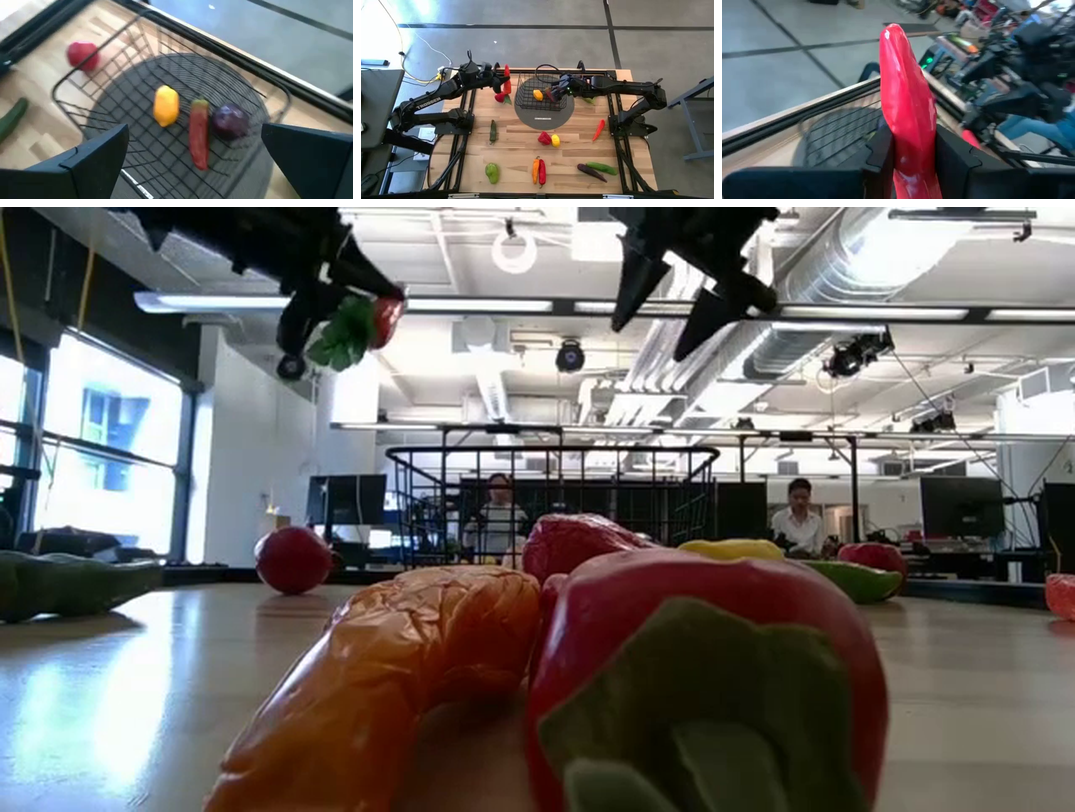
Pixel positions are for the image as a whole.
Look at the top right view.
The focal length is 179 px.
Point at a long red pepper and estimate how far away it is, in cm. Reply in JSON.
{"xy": [907, 110], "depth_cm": 8.5}
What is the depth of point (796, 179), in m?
0.034
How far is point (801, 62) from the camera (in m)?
1.870
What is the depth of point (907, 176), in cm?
9.0
